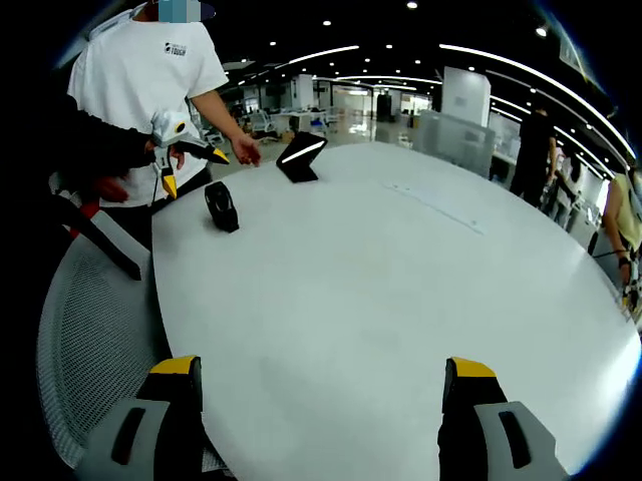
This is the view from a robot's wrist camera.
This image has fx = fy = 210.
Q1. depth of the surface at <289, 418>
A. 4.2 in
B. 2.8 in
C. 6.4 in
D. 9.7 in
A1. C

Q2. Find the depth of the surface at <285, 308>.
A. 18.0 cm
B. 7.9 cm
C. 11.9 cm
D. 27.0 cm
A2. D

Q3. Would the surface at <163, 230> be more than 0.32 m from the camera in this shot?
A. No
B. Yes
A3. B

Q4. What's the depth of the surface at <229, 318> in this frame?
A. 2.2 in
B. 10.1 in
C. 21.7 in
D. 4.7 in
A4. B

